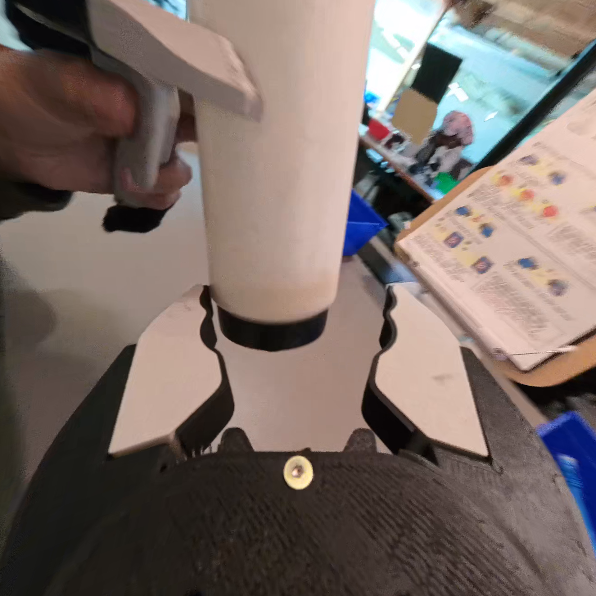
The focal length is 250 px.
Of the black cap at [271, 333] and the white table at [80, 290], the one nearer the lens is the black cap.
In terms of distance to the camera, between the spot at [319, 16] and the spot at [8, 336] the larger belongs to the spot at [8, 336].
The camera's distance to the bottle at [277, 167] comes out to 9 centimeters.
The segment joining the white table at [80, 290] and the spot at [0, 472] has a length of 16 centimeters.
Along the camera's viewing axis, the spot at [329, 104] is 8 centimeters out.
In camera coordinates, the spot at [285, 135] has a depth of 8 centimeters.
The spot at [0, 472] appears at a camera distance of 16 centimeters.
Measured in 3D, the distance from the bottle at [277, 167] to the black cap at [271, 333] is 7 centimeters.
